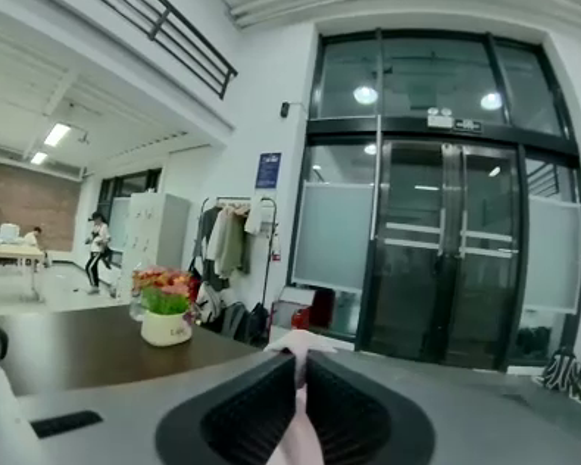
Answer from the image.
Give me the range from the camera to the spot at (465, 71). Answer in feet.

~6.9 feet

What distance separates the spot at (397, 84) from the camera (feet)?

~8.1 feet

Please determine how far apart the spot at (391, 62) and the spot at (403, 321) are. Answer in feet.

~11.1 feet

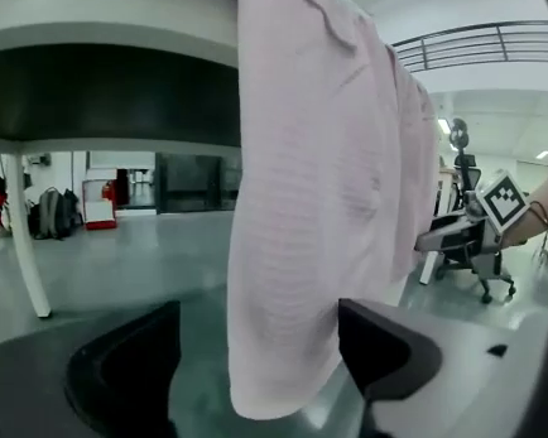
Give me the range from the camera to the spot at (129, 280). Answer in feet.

~2.8 feet

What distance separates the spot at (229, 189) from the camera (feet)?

~9.7 feet

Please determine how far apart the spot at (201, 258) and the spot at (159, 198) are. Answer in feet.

~5.3 feet

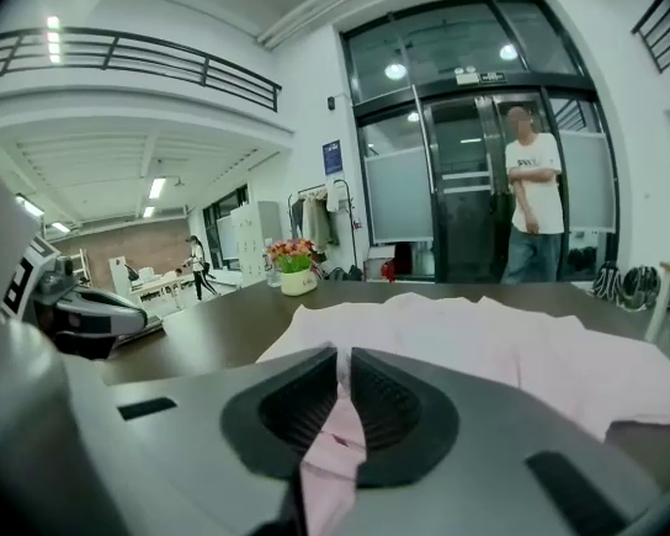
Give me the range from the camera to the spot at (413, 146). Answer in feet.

~6.7 feet

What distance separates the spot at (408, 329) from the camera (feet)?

~1.1 feet

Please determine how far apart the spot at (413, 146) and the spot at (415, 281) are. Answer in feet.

~6.1 feet

